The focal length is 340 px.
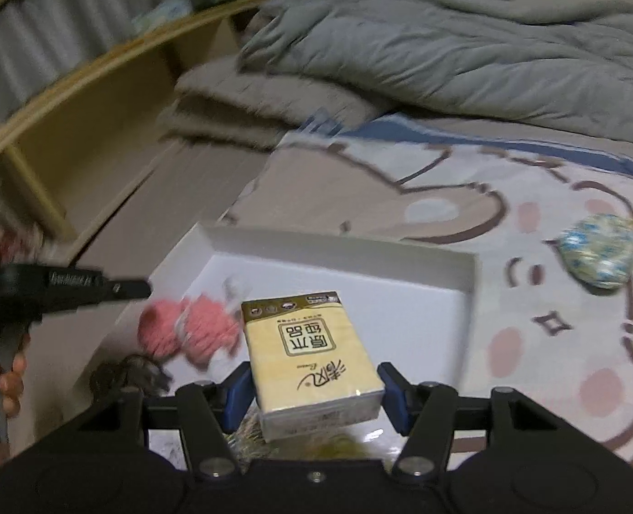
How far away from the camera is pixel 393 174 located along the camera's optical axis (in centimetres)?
43.4

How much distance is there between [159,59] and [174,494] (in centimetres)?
115.4

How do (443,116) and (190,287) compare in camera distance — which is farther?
(443,116)

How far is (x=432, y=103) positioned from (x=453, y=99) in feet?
0.136

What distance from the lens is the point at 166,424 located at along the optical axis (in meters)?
0.082

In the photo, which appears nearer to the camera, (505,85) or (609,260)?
(609,260)

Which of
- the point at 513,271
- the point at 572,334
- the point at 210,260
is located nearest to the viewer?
the point at 572,334

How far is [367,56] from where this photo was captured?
20.13 inches

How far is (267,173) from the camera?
47.0 cm

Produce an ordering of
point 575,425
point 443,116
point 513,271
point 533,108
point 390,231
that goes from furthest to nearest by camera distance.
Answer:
point 443,116
point 533,108
point 390,231
point 513,271
point 575,425

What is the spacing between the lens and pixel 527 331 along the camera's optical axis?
23.4cm

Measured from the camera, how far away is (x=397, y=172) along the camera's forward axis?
1.423 feet

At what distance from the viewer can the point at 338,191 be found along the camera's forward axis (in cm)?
44.0

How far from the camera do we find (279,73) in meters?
0.570

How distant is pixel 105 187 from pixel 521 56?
0.922 m

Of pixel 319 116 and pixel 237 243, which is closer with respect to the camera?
pixel 237 243

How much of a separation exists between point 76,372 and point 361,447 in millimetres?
378

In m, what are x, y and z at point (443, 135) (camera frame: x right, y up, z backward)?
(0.189, 0.186, -0.465)

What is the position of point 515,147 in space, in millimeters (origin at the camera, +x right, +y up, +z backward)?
(271, 156, -394)

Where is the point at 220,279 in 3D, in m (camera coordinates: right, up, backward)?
(-0.109, -0.024, -0.376)

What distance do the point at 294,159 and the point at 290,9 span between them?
0.309m

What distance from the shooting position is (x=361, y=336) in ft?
0.919

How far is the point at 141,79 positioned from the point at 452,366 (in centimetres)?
105.7
